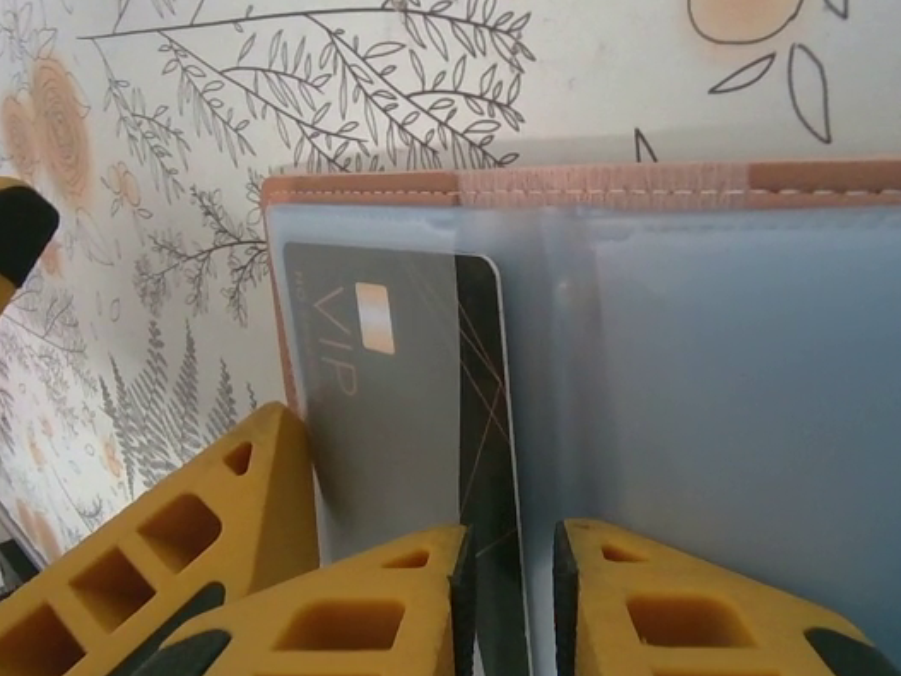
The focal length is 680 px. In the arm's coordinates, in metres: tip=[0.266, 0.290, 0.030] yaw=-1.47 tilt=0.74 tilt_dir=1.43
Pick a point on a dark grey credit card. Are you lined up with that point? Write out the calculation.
Dark grey credit card: pixel (390, 397)
Spot straight below the gripper: (551, 529)
Gap right in the image ≈ -0.033 m
Gap up in the image ≈ 0.012 m
Image right, in the arm's axes = (cos(yaw), sin(yaw)) = (cos(-1.47), sin(-1.47)) = (0.101, -0.995)
Image up, in the arm's axes = (-sin(yaw), cos(yaw)) = (0.995, 0.101)
Move = gap right * image right + gap up * image up = -0.033 * (0.101, -0.995) + 0.012 * (0.995, 0.101) = (0.009, 0.034) m
Goal = tip + move = (0.266, 0.290) + (0.009, 0.034) = (0.275, 0.324) m
Distance to move = sqrt(0.009^2 + 0.034^2) = 0.035 m
Lined up (within 0.02 m)? 0.035 >= 0.02, so no
